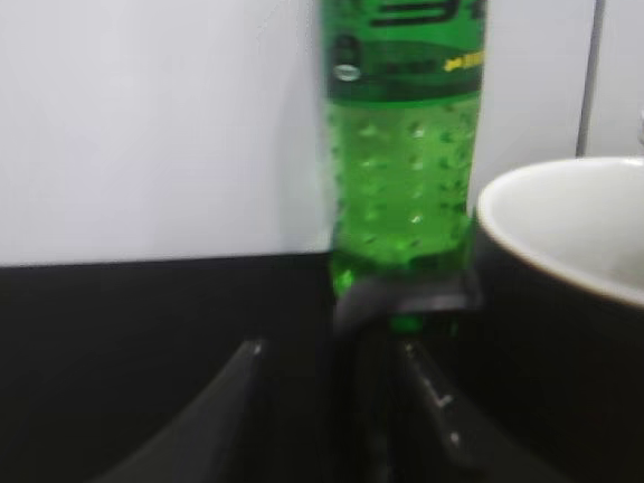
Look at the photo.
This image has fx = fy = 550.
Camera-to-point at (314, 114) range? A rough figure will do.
About 25 centimeters.
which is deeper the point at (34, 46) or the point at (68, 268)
The point at (68, 268).
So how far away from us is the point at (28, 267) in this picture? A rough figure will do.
About 27 centimeters.
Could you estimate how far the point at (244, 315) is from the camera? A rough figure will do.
About 23 centimeters.
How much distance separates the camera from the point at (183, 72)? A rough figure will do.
About 24 centimeters.
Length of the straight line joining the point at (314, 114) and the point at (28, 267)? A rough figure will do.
About 16 centimeters.
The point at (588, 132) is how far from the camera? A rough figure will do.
About 26 centimeters.
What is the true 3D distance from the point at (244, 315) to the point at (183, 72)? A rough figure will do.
About 11 centimeters.
